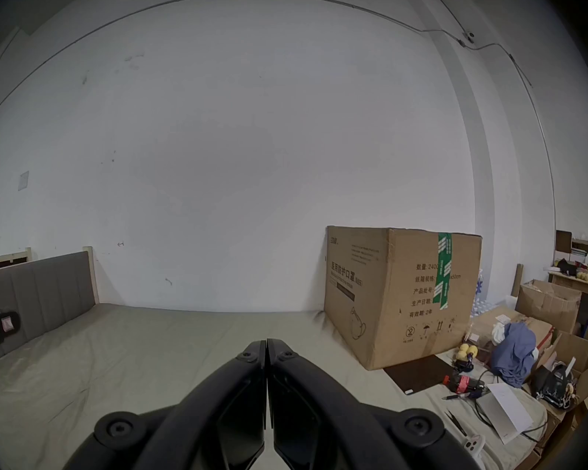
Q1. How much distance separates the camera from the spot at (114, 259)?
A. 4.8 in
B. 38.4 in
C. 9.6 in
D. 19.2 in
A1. B.

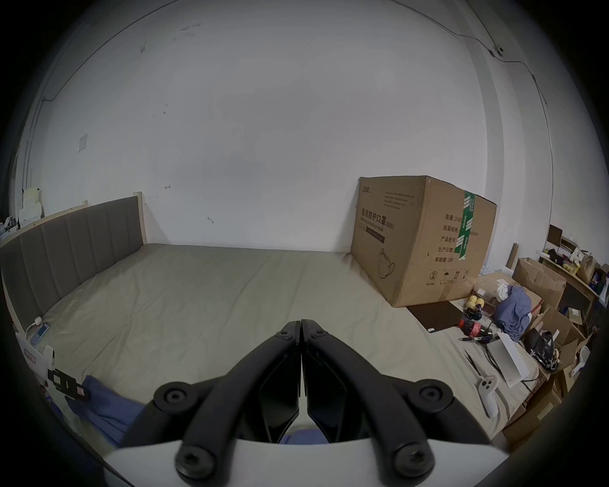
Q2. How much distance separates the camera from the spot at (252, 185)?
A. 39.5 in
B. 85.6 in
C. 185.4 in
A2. A.

